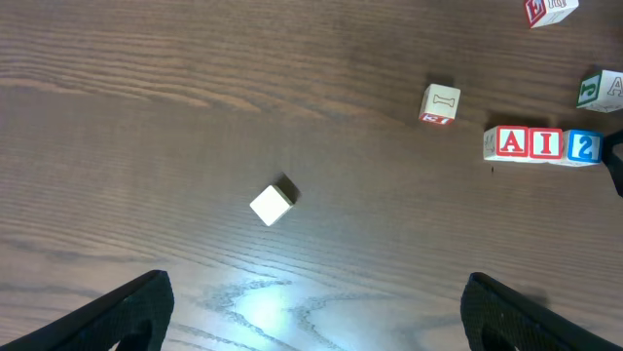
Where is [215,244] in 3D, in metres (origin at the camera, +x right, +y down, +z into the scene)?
(-0.110, 0.076, 0.353)

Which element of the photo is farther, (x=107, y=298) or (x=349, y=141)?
(x=349, y=141)

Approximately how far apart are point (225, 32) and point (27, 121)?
0.270 meters

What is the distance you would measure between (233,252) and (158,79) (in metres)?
0.221

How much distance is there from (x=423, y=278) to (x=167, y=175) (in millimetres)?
305

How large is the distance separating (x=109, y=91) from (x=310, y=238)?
298 mm

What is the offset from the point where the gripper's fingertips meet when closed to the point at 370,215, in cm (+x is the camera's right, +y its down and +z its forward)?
(6.1, 0.9, 24.3)

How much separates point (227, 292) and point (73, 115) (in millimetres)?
284

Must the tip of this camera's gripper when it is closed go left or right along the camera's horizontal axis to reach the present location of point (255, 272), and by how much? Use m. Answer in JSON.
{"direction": "left", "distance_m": 0.063}

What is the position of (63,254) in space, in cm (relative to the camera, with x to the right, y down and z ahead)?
(-29.7, 9.4, 37.1)

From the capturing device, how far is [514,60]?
0.332 meters

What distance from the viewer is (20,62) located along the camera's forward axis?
393 mm

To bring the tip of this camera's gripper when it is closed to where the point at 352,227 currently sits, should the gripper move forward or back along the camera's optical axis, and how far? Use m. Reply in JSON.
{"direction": "forward", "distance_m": 0.244}

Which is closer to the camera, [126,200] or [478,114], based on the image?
[478,114]

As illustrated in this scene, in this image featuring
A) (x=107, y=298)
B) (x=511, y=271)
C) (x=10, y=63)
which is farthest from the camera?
(x=10, y=63)

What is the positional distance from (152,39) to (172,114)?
0.097 m

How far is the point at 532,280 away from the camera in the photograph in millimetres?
317

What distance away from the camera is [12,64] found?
39.3 centimetres

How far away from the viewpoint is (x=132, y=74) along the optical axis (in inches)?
14.81

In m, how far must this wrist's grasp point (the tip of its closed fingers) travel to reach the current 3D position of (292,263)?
0.257

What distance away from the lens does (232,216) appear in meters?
0.353

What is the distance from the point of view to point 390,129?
0.341 meters

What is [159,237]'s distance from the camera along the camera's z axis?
14.19 inches

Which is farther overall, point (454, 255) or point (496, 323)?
point (454, 255)

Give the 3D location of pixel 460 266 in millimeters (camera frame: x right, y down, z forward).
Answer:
(152, 94, 325)

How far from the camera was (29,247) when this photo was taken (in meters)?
0.376

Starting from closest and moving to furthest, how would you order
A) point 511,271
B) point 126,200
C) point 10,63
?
point 511,271
point 126,200
point 10,63
